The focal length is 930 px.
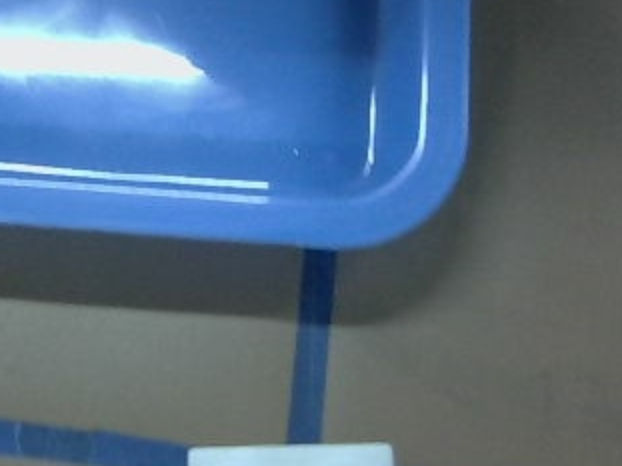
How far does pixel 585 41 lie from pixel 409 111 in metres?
0.067

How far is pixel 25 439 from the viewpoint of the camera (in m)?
0.259

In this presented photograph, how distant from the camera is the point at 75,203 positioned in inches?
9.83

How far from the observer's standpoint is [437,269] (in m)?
0.277

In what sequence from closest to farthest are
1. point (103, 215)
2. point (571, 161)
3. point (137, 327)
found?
point (103, 215) < point (137, 327) < point (571, 161)

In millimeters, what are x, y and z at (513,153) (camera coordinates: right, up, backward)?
(61, 25, -290)

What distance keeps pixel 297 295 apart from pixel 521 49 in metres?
0.108

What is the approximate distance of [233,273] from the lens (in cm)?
27.4

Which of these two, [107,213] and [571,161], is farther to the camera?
[571,161]

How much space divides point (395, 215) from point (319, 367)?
0.049 metres

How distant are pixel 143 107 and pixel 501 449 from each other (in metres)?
0.147

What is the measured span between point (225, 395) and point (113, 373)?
0.108 ft

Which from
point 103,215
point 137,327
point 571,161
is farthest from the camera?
point 571,161

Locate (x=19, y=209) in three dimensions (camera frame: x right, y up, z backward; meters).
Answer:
(-0.080, 0.006, -0.248)

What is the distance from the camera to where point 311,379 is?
266 mm

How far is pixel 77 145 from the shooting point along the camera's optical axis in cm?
28.6

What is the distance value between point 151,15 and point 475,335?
0.473ft

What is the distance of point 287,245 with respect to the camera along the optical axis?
0.278 m

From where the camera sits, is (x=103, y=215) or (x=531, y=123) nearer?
(x=103, y=215)

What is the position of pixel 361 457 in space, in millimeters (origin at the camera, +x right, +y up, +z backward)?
(8, -35, -150)

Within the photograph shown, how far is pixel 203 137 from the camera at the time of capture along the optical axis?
0.944ft

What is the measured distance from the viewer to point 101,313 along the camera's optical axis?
0.885 feet

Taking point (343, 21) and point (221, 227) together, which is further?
point (343, 21)
